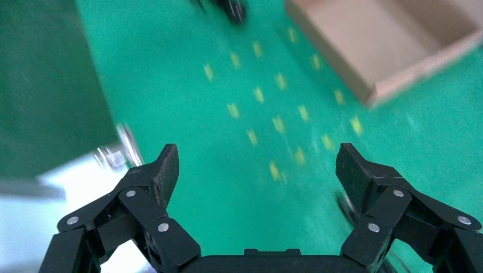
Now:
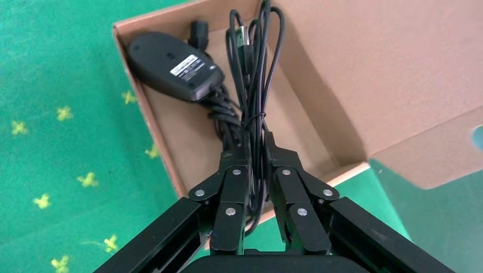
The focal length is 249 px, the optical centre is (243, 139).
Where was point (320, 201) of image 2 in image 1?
on the gripper
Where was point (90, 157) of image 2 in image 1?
[278, 55]
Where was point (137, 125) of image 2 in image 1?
[301, 36]
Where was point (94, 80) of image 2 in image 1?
[269, 13]
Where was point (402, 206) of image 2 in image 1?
out of view
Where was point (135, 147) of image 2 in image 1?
[303, 47]
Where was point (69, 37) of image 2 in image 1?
out of view
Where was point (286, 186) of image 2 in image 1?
on the gripper
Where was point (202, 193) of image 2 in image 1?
on the gripper
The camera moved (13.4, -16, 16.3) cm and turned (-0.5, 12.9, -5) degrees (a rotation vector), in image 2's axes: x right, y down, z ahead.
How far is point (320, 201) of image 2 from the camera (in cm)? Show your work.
Match in image 1: it moves with the camera, so can't triangulate
Depth ≈ 9.7 cm
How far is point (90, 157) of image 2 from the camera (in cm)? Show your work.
Match in image 1: (278, 55)
Lens distortion: small
Corrected for the turn = (278, 55) rotated by (0.5, -12.9, 5) degrees = (229, 54)
Disparity in x = 229 - 90 = 139 px
Pixels from centre = 229 - 243 = -14 px
Depth = (focal length * move right - pixels from centre * move ahead) / disparity = (249 * 13.4 - (-14) * 16.3) / 139 = (3336.6 - (-228.2)) / 139 = 3564.8 / 139 = 25.6 cm
